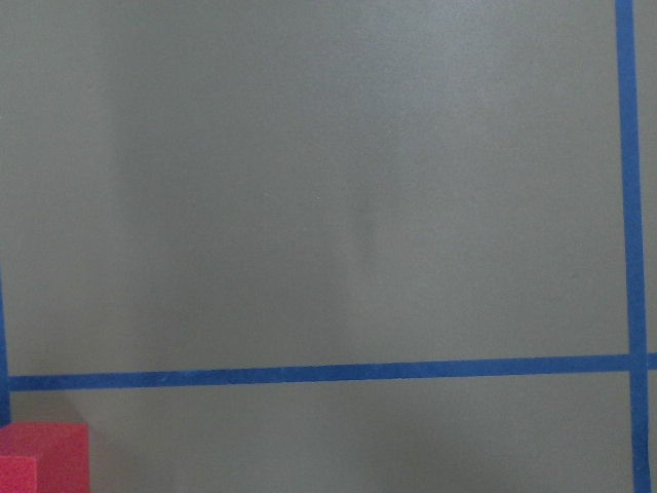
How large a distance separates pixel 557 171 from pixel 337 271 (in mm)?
144

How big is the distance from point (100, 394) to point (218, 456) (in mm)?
85

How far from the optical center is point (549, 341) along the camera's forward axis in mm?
281

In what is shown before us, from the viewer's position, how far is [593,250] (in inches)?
10.97

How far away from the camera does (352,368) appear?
0.290m

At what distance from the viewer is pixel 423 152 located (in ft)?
0.935

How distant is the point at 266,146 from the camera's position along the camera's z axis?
0.956 feet

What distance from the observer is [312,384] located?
0.292m

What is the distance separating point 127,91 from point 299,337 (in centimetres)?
18.7

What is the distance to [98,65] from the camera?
0.978 feet

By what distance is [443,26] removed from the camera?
0.928 feet

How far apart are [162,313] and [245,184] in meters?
0.097

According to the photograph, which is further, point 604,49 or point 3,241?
point 3,241

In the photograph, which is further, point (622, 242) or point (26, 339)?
point (26, 339)

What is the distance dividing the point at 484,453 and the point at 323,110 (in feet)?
0.751

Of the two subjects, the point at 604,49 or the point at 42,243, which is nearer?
the point at 604,49

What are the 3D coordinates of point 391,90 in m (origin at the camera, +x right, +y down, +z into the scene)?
(0.038, -0.093, 0.286)

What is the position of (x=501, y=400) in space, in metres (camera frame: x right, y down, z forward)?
(0.104, 0.093, 0.284)

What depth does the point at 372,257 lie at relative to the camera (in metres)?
0.288

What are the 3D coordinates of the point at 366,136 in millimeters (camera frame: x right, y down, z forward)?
(23, -66, 287)

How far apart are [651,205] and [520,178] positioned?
3.01 inches
